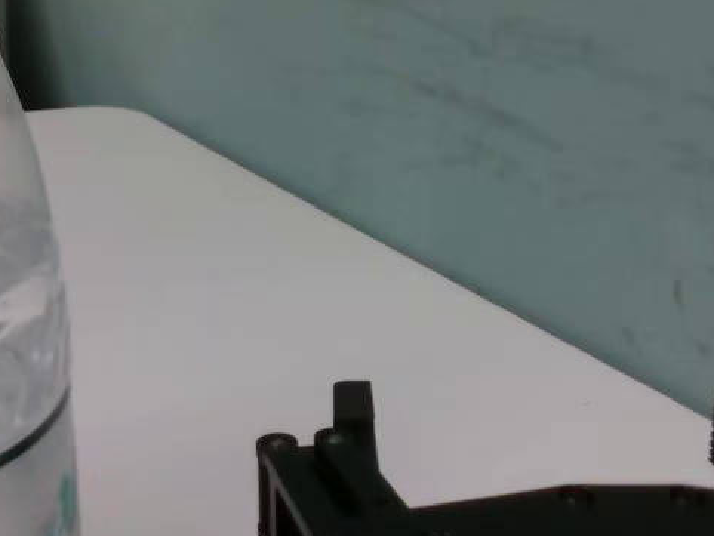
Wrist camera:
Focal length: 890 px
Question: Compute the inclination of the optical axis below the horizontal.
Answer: 23 degrees

